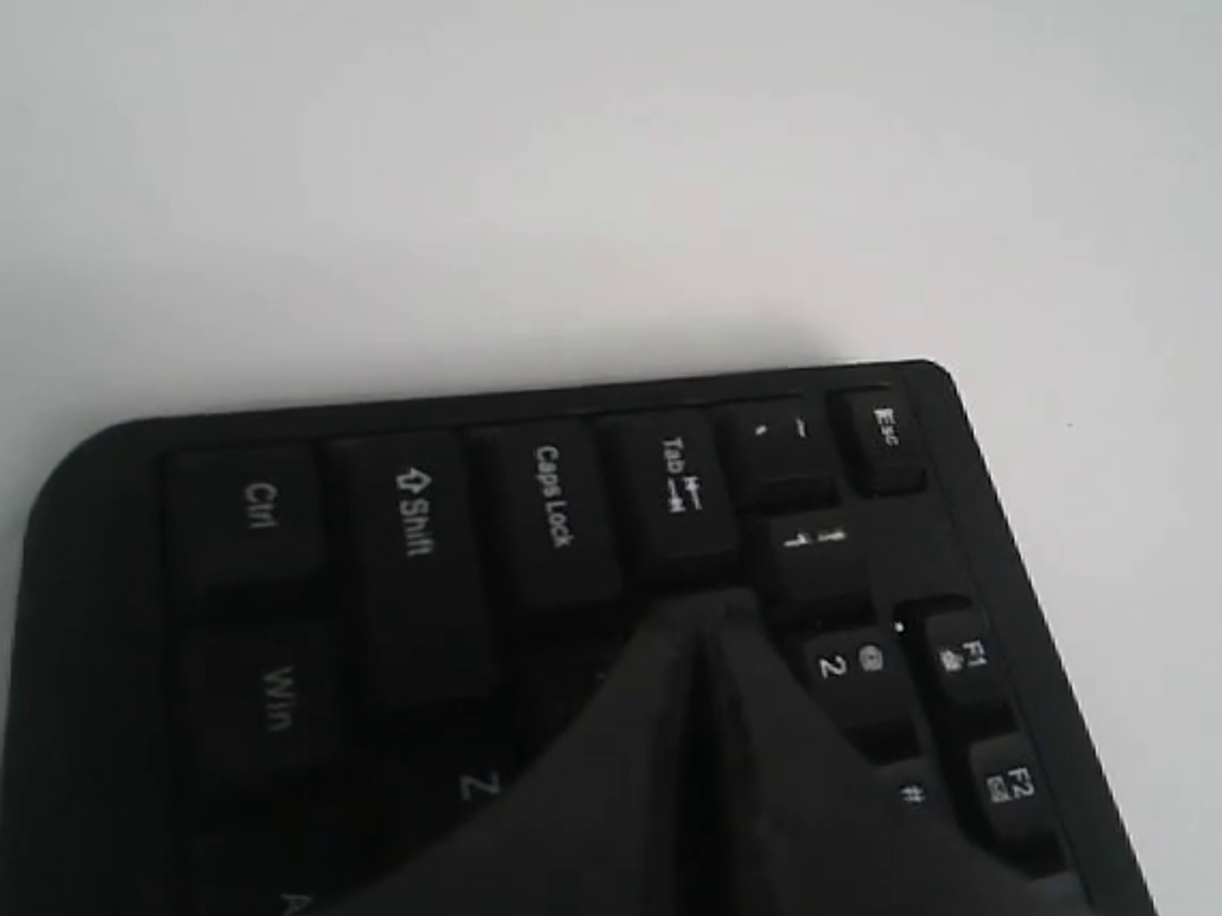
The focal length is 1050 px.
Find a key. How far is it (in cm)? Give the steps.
Position in the image: (411, 536)
Endpoints: (392, 437), (432, 704)
Size in the image = √((432 - 392)² + (704 - 437)²) = 270 px
True size ≈ 3.7 cm
Depth = focal length · true size / size in the image = 1050 · 3.7 / 270 = 14.4 cm
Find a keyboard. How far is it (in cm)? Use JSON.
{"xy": [311, 630], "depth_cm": 13.0}
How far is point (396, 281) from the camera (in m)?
0.177
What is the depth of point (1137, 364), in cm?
23.3
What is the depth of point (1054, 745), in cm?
15.7
